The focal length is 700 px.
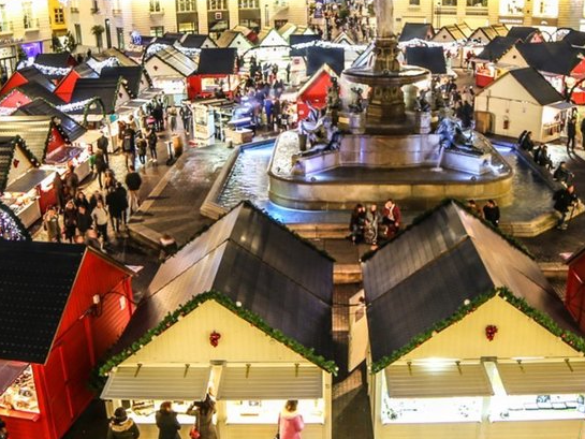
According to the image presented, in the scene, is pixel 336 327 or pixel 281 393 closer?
pixel 281 393

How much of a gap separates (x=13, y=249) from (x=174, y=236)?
7833mm

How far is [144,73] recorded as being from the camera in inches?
1227

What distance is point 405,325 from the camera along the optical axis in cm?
979

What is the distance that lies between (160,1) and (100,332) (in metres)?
45.1

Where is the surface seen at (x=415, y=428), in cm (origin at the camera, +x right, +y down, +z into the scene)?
(179, 297, 1004)

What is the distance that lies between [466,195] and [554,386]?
10.4m

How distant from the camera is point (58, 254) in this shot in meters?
10.6

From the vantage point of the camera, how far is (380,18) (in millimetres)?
24503

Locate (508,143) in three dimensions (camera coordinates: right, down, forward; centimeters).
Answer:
(817, -291, 2587)

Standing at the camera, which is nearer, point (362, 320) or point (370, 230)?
point (362, 320)

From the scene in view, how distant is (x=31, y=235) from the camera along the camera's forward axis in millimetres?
18064

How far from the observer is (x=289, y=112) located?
30036 mm

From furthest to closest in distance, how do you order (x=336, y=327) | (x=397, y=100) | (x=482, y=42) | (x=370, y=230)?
(x=482, y=42) > (x=397, y=100) > (x=370, y=230) > (x=336, y=327)

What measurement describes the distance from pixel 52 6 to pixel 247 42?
25.4m

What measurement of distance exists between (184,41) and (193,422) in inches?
1299

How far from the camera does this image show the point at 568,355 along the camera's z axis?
31.3 ft

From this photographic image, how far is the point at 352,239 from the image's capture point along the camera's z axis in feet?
58.1

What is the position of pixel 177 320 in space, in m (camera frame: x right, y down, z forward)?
(-1.52, 1.34, 9.55)

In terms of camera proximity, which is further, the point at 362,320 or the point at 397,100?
the point at 397,100

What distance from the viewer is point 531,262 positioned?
11.6 metres

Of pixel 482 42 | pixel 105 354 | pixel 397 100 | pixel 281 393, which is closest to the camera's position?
pixel 281 393

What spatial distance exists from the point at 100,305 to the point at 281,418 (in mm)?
3531
